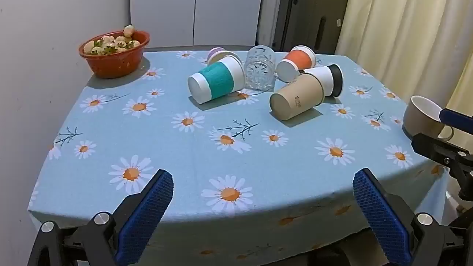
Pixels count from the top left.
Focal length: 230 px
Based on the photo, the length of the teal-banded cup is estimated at 106 mm.
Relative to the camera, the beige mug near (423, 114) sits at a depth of 364 mm.
